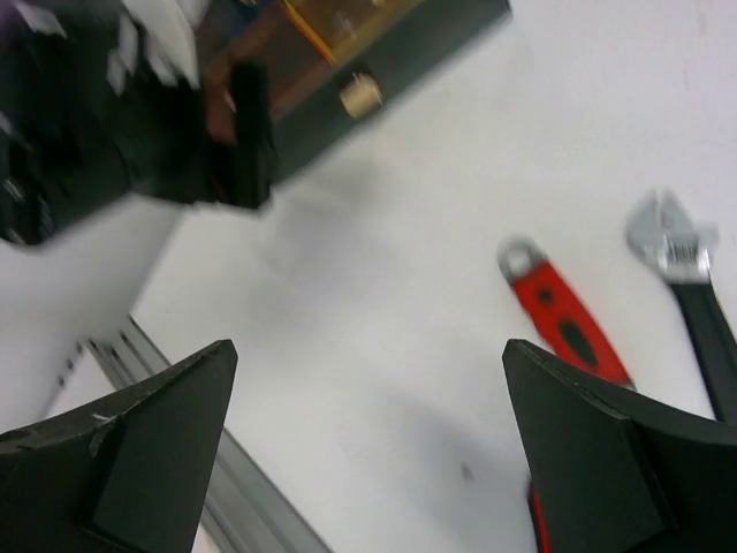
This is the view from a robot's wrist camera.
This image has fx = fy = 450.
Input: Can you tell me whether the black-handled adjustable wrench at (708, 328) is within 4.7 inches of the gripper's fingertips in a straight line? (Y/N)
Output: N.
Input: left or right: which way does the red-handled adjustable wrench at (567, 324) go to reach the black-handled adjustable wrench at (708, 328)?
Output: Right.
Input: If we drive the gripper forward 2 inches, do the fingertips go past the point where they'd be even with the red-handled adjustable wrench at (567, 324)? (Y/N)
Output: N.
